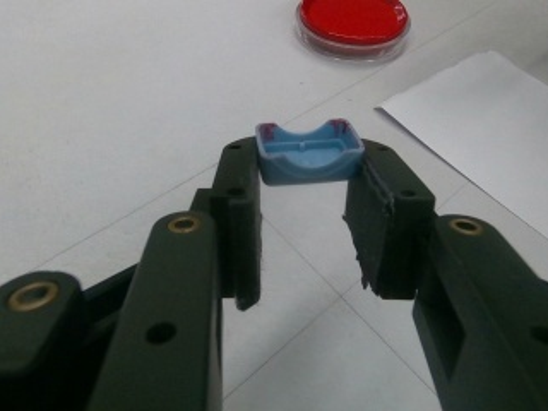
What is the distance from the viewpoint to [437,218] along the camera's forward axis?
8.0 centimetres

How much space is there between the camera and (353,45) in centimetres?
23.9

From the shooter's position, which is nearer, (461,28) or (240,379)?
(240,379)

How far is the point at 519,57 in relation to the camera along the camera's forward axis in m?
0.252

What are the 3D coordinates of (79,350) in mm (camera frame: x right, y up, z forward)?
(-32, -24, 61)

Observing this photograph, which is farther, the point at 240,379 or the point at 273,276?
the point at 273,276

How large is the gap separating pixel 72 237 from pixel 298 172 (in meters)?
0.113

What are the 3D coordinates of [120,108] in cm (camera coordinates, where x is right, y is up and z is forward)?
(-8.7, 5.5, 21.2)

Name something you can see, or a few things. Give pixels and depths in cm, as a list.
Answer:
- small blue cap (307, 153): 10.9 cm

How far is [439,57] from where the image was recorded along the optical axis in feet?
0.821

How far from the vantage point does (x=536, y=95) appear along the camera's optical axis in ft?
0.749

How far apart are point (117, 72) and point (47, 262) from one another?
0.131 meters

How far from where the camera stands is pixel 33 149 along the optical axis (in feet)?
0.628

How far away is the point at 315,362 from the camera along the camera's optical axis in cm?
13.5

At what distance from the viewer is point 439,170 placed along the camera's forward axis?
192 millimetres

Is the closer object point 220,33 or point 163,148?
point 163,148

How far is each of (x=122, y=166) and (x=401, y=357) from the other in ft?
0.502

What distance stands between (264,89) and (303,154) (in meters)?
0.130
